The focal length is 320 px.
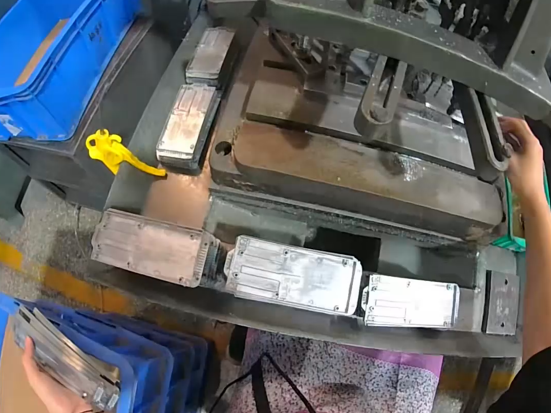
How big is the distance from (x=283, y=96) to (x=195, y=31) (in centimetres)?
32.1

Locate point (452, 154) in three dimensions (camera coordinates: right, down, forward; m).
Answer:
(0.267, -0.079, 0.416)

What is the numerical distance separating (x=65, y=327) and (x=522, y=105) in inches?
25.33

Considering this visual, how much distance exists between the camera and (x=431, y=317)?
1.287 ft

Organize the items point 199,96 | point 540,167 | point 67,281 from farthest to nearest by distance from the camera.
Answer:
1. point 67,281
2. point 199,96
3. point 540,167

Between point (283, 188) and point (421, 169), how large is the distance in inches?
7.74

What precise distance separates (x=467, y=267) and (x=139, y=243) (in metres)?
0.531

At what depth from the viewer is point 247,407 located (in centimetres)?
47.4

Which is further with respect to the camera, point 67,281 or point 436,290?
point 67,281

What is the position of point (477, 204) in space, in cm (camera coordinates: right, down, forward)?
(29.0, -0.5, 38.5)

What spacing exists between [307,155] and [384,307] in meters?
0.230

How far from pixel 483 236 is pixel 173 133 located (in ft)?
1.745

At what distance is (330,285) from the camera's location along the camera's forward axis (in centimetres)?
35.5

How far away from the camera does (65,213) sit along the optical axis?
1.208 meters

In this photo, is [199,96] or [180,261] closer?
[180,261]

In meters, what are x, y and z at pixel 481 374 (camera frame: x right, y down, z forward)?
(0.734, 0.579, 0.809)

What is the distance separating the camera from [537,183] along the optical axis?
325mm

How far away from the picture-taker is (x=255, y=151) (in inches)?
15.87

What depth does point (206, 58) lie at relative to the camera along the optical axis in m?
0.557

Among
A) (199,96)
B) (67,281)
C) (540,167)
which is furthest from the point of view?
(67,281)

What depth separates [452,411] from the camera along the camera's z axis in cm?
95.5

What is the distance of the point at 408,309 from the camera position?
0.398 meters

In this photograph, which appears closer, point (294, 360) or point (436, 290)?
point (436, 290)
